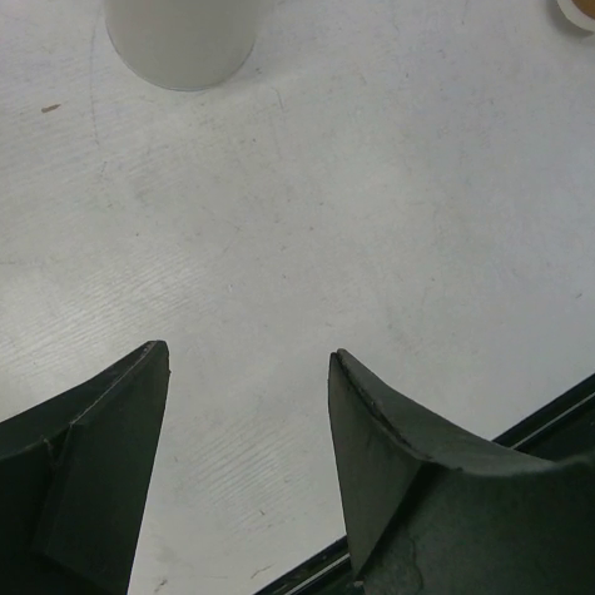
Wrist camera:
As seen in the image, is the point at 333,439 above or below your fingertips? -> below
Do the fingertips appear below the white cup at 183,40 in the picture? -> yes
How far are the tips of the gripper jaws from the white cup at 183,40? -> 22.9 centimeters
